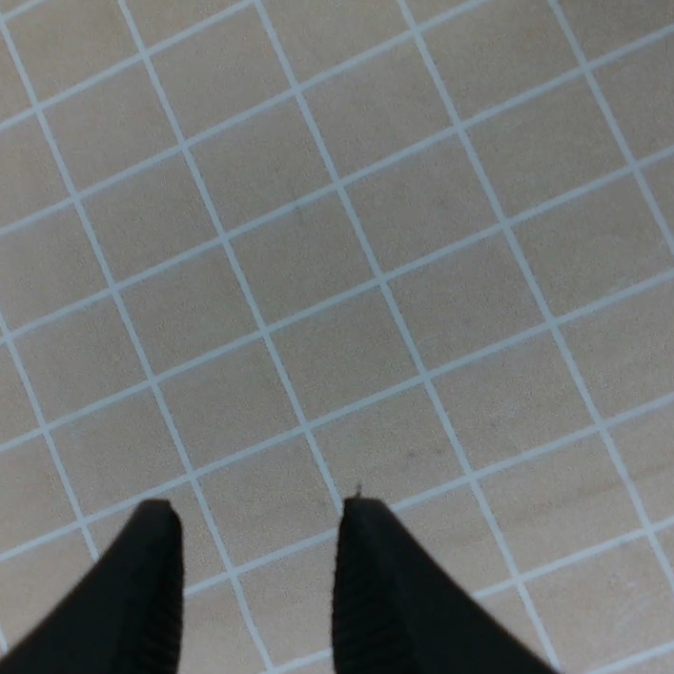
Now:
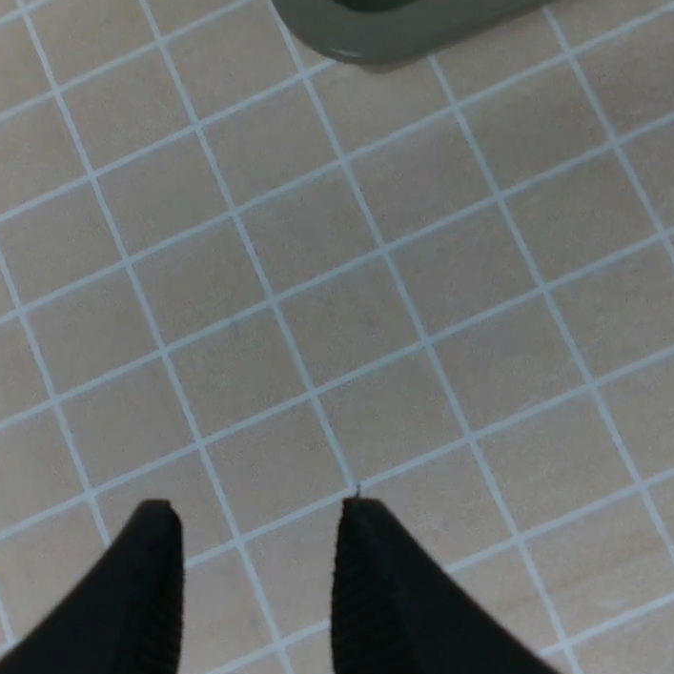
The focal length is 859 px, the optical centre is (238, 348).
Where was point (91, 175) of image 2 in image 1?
[143, 54]
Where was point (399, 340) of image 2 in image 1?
[474, 224]
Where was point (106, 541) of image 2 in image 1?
[167, 434]
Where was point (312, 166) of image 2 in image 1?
[382, 37]
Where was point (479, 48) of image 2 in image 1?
out of view
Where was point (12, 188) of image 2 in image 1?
[64, 68]
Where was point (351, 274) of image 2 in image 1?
[423, 153]
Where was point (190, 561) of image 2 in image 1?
[252, 453]
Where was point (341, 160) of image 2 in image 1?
[413, 31]
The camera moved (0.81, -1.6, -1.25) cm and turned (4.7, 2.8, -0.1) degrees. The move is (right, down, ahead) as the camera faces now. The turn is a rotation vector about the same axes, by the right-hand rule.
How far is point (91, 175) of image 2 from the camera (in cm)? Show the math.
In image 1: (143, 54)
Lens distortion: small
Without the rotation = (143, 54) rotated by (-4.7, -2.8, 0.1) degrees = (103, 129)
Disparity in y = 129 - 175 = -46 px
Pixels from centre = 129 - 348 = -219 px
Depth = (focal length * move down - pixels from centre * move ahead) / disparity = (859 * (-1.6) - (-219) * (-1.25)) / (-46) = (-1374.4 - 273.75) / (-46) = -1648.15 / (-46) = 35.8 cm
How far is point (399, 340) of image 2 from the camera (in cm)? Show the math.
In image 1: (474, 224)
Lens distortion: small
Without the rotation = (474, 224) rotated by (-4.7, -2.8, 0.1) degrees = (428, 297)
Disparity in y = 297 - 340 = -43 px
Pixels from centre = 297 - 348 = -51 px
Depth = (focal length * move down - pixels from centre * move ahead) / disparity = (859 * (-1.6) - (-51) * (-1.25)) / (-43) = (-1374.4 - 63.75) / (-43) = -1438.15 / (-43) = 33.4 cm
